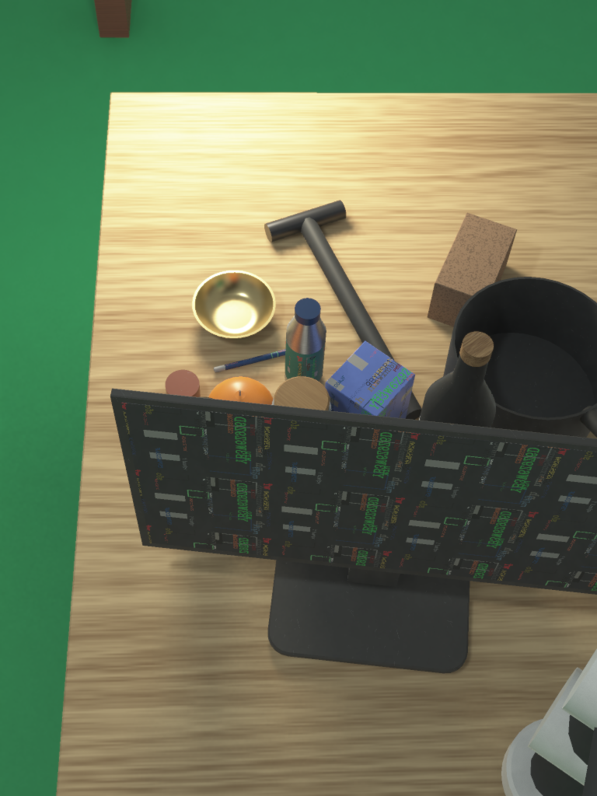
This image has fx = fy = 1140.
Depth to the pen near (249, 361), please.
Somewhere near 143 centimetres.

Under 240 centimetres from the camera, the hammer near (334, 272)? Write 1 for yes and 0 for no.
1

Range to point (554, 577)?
It's 118 centimetres away.

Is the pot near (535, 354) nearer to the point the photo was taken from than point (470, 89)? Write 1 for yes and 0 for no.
1

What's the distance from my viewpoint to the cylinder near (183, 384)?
It's about 138 centimetres away.

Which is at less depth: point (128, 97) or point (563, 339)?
Point (563, 339) is closest.

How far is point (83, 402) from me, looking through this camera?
The camera is 247 centimetres from point (83, 402).

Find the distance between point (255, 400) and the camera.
Point (255, 400) sits about 132 centimetres away.

